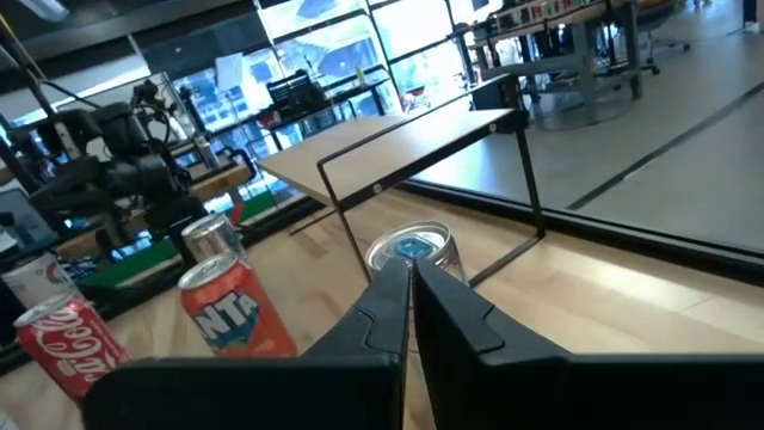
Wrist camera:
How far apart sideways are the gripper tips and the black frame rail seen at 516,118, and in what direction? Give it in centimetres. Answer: Right: 12.0 cm.
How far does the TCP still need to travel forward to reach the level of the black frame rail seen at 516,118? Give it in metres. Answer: Roughly 0.288 m.
